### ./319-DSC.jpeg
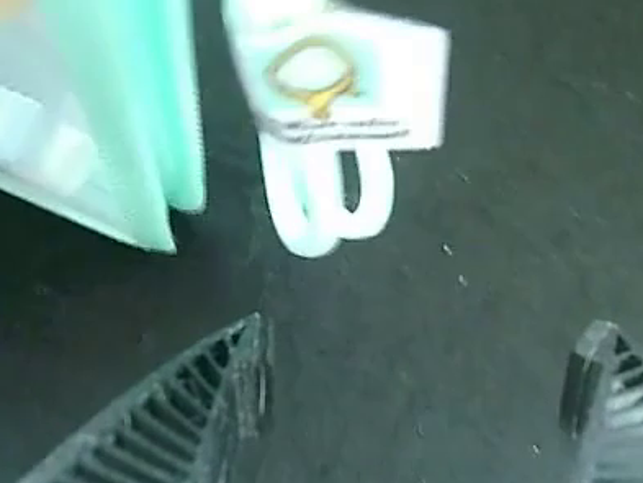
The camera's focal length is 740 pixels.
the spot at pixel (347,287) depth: 21.6 cm
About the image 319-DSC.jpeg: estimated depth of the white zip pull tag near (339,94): 11.4 cm
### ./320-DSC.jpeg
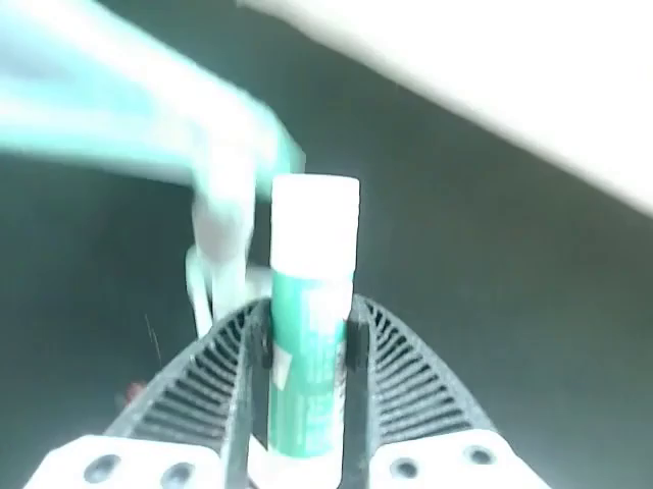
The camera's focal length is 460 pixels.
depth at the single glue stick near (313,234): 12.3 cm
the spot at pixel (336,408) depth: 13.4 cm
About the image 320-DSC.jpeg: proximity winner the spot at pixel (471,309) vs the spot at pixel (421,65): The spot at pixel (471,309)
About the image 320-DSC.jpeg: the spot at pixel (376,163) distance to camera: 39.1 cm
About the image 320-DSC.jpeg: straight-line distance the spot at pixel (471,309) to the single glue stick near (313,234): 23.8 cm
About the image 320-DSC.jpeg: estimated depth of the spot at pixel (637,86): 33.3 cm
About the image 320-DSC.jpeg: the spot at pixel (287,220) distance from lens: 12.5 cm
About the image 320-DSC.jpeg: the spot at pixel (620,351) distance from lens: 32.7 cm
